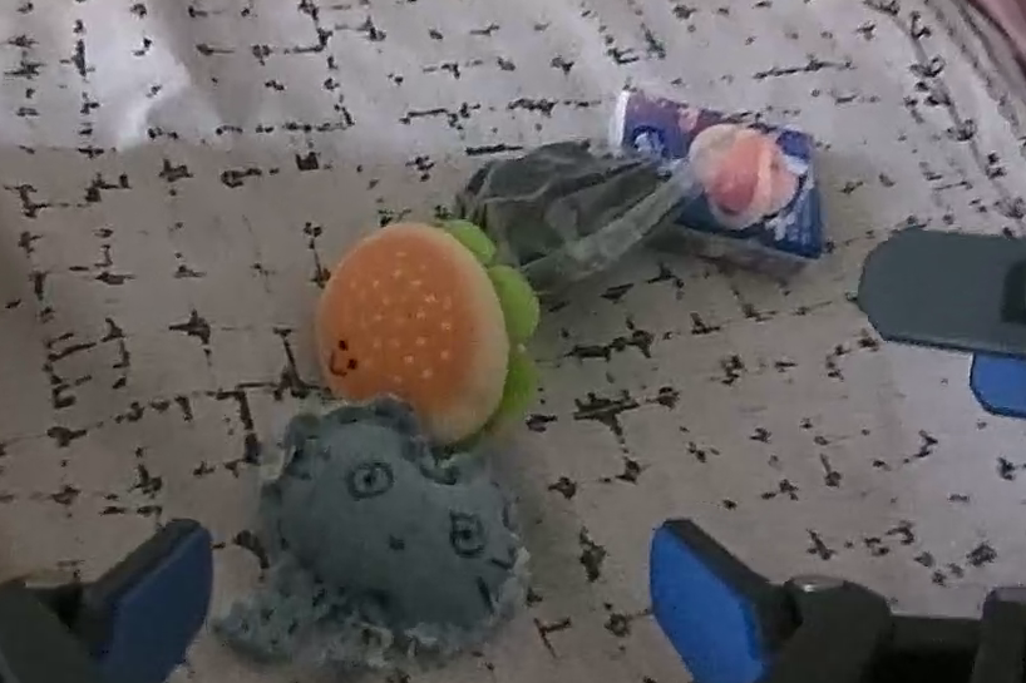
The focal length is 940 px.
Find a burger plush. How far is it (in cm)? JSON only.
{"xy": [417, 332], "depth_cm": 22.4}
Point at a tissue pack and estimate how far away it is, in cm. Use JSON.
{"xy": [736, 182], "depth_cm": 29.0}
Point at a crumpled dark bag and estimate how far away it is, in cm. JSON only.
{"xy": [561, 219], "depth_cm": 23.9}
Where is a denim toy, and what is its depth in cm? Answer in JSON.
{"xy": [385, 520], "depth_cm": 20.1}
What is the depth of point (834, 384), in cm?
27.6
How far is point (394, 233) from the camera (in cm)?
23.6
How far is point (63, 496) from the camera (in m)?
0.209
